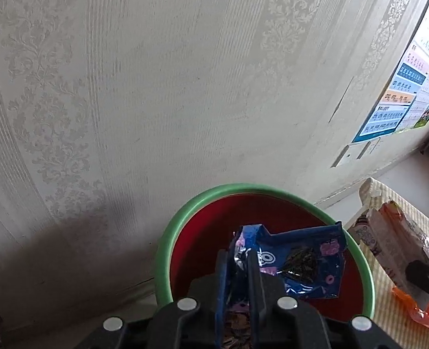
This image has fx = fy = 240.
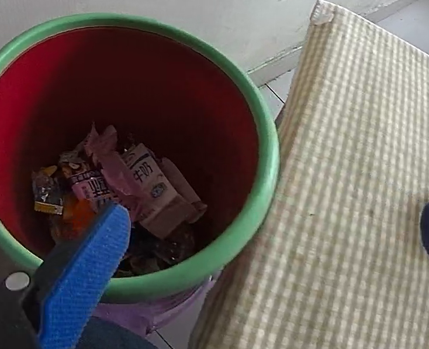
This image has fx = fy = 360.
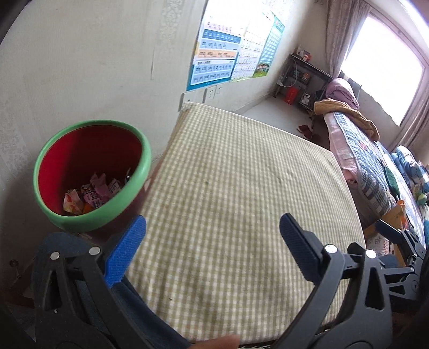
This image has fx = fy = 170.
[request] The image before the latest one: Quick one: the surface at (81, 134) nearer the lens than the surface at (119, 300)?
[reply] No.
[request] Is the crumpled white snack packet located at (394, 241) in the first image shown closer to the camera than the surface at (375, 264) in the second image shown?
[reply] Yes.
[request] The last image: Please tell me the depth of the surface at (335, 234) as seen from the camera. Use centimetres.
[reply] About 27.0cm.
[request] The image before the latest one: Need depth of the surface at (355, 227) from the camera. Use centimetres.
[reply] About 28.8cm.
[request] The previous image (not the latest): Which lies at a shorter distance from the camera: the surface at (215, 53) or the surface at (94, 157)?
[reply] The surface at (215, 53).
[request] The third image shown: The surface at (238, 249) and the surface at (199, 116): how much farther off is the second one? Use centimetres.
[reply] About 20.9cm.
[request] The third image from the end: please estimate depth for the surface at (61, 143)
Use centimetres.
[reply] About 21.2cm.
